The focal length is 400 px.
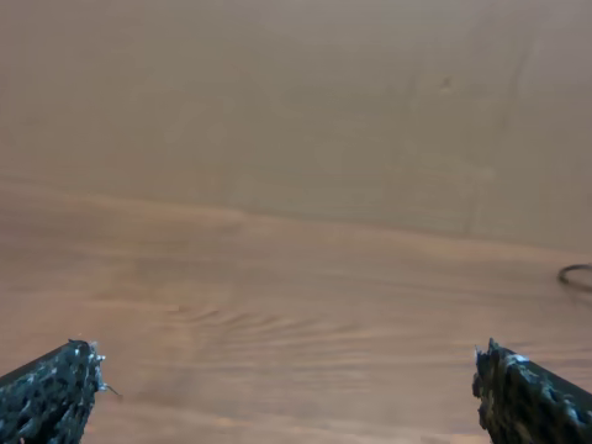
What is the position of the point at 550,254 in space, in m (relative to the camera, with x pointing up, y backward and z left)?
(-0.052, -0.635, -0.404)

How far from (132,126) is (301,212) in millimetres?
284

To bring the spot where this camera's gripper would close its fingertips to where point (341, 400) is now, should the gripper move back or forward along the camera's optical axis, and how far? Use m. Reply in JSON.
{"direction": "forward", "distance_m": 0.229}

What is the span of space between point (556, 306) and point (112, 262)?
53.9 cm

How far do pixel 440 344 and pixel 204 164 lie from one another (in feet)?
1.35

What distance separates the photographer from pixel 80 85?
1.850ft

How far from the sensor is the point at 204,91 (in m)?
0.57

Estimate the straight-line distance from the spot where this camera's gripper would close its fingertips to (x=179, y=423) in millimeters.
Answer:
235

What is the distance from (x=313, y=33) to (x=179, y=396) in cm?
46.5

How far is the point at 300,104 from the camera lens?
1.886 ft

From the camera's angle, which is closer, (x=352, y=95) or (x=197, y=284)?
(x=197, y=284)

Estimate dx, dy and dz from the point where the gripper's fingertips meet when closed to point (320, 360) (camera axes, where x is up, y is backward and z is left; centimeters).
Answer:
(-9.1, -26.6, -2.3)

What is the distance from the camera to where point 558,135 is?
23.39 inches

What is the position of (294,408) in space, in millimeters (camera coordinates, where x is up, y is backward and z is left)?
(-145, -310, 2)

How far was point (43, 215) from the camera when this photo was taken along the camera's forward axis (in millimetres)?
538

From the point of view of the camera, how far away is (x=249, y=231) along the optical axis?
1.888 ft

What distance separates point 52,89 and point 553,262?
78.5cm

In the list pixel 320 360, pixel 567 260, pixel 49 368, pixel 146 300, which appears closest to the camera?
pixel 49 368

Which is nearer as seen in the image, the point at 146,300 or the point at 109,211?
the point at 146,300

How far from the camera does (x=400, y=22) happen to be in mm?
533

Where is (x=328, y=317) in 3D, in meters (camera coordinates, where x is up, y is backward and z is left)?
(-0.100, -0.418, -0.034)

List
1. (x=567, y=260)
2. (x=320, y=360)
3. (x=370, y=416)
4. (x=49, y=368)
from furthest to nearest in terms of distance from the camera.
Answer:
(x=567, y=260)
(x=320, y=360)
(x=370, y=416)
(x=49, y=368)

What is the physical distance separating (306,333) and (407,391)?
105mm

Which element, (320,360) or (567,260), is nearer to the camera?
(320,360)

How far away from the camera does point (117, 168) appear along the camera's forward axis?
0.61 m

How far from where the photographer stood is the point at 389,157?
0.61m

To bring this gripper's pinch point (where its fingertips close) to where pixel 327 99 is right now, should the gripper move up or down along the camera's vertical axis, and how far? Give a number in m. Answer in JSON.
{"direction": "up", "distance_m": 0.209}
